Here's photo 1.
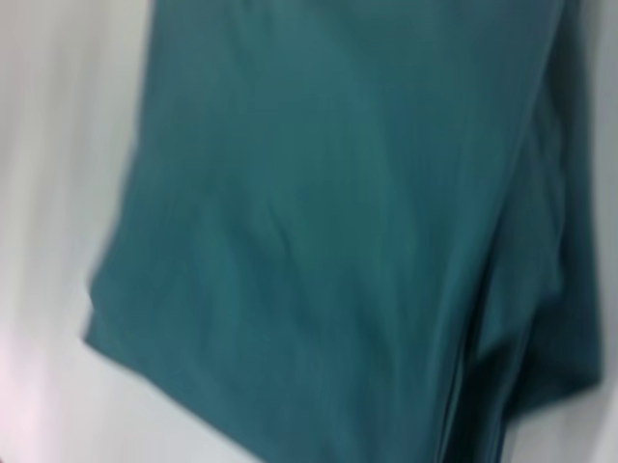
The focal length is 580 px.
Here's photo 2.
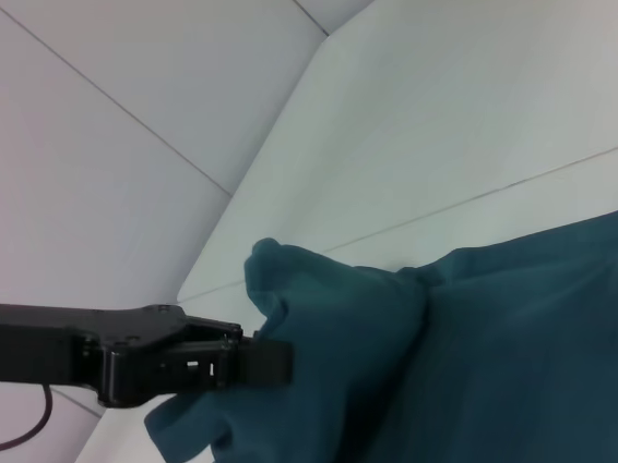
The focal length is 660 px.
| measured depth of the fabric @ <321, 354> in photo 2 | 37.5 centimetres |
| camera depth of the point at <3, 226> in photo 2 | 85.8 centimetres |
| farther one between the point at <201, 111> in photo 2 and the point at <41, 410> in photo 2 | the point at <201, 111> in photo 2 |
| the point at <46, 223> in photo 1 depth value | 48.9 centimetres |
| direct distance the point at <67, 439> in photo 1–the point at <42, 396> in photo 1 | 5.0 centimetres |
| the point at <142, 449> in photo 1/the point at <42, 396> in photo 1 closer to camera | the point at <142, 449> in photo 1 |
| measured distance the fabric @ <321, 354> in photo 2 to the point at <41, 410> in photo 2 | 61.7 centimetres |
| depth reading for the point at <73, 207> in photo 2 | 91.1 centimetres |
